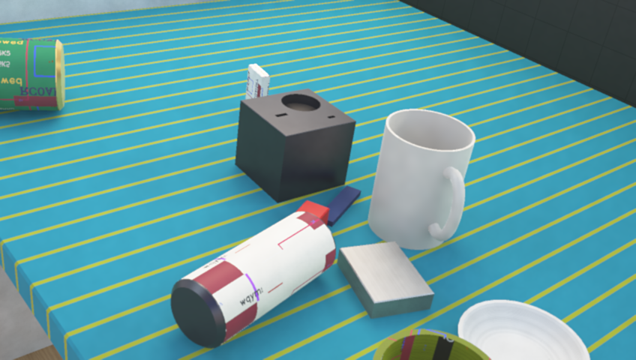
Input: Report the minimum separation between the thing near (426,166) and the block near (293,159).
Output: 4.5cm
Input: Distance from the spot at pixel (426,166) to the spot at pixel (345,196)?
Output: 11.8cm
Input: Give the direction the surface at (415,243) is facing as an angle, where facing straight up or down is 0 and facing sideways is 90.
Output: 89 deg
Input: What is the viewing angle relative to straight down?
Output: 59 deg
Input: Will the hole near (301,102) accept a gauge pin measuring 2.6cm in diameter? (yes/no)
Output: yes
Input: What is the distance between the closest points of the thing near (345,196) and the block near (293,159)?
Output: 0.9cm
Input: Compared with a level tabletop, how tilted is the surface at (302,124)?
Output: 0 deg
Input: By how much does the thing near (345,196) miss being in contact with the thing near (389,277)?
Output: 5.2cm
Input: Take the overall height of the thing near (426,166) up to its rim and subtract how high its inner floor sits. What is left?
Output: 9.7cm
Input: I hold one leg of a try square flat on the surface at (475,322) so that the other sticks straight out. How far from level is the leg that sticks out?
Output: 45 deg
